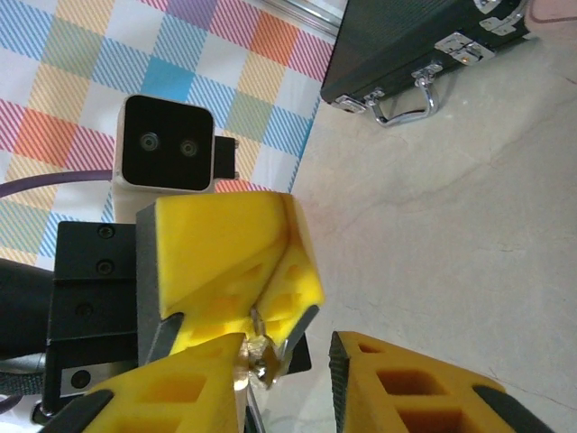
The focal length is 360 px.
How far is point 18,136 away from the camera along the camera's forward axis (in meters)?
0.642

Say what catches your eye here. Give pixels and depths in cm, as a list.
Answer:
- tiny silvery metal key (260, 350): 9.1 cm

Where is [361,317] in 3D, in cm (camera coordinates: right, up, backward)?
(7.9, -10.3, -36.5)

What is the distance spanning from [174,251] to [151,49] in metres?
0.728

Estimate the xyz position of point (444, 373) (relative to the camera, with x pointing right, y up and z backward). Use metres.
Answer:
(0.031, -0.030, -0.067)

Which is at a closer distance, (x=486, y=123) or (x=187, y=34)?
(x=486, y=123)

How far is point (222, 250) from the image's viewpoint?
0.087 m

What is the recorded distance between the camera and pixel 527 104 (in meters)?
0.250

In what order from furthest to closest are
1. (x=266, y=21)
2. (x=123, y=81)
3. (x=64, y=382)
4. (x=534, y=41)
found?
(x=266, y=21) > (x=123, y=81) > (x=534, y=41) > (x=64, y=382)

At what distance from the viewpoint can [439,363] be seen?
0.072 meters

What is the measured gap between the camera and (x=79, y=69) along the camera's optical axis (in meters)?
0.659

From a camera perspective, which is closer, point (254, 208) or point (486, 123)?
point (254, 208)

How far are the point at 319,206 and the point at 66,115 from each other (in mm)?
508

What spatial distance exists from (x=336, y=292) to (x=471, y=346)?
20.1cm

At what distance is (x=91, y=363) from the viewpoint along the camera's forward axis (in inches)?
4.97

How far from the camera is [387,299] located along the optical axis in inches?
13.17

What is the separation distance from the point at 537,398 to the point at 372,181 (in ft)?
0.904

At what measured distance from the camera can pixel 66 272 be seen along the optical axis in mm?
126
